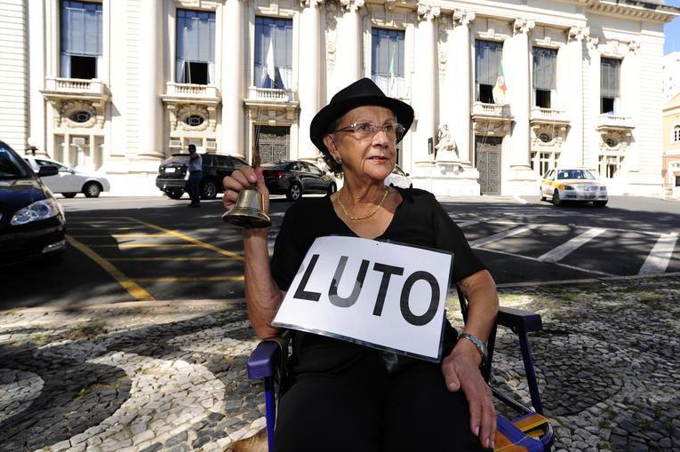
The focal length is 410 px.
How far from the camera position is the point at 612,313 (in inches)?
142

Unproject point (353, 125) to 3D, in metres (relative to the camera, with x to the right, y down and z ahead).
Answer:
(0.07, -0.49, 1.98)

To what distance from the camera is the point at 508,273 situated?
209 inches

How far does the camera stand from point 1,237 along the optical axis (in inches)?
183

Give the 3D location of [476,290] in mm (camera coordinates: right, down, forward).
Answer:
(594, 278, 1743)

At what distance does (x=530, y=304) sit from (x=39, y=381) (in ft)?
12.7

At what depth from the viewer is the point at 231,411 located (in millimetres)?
2321

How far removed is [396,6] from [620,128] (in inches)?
715

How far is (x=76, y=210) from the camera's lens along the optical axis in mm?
12302

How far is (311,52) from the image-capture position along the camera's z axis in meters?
24.3

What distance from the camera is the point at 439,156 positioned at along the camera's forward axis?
983 inches

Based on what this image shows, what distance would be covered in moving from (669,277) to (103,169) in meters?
25.4

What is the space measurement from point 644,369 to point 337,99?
2.56m

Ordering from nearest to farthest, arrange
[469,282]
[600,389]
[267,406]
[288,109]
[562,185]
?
[267,406] → [469,282] → [600,389] → [562,185] → [288,109]

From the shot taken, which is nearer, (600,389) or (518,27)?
(600,389)

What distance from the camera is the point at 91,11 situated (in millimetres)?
23857

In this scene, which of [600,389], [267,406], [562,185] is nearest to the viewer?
[267,406]

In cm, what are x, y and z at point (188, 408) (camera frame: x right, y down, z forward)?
(-79, 97, 237)

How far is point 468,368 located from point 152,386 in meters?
1.95

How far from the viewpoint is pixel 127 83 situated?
23959 mm

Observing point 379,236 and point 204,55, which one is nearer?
point 379,236

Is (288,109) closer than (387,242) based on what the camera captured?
No

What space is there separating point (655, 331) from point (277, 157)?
23.7 metres
